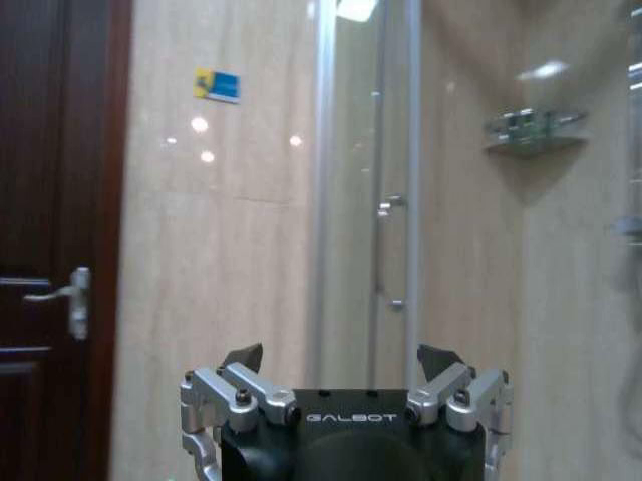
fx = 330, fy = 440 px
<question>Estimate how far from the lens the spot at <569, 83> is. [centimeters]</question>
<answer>112.1 centimeters</answer>
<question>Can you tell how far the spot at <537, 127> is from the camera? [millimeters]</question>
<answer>1123 millimeters</answer>
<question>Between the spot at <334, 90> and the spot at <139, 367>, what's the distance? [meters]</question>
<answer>0.804 meters</answer>
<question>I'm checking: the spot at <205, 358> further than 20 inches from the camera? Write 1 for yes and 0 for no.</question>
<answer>1</answer>
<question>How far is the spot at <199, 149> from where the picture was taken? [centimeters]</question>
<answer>91.4 centimeters</answer>
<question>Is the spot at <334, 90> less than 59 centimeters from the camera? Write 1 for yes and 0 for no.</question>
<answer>0</answer>
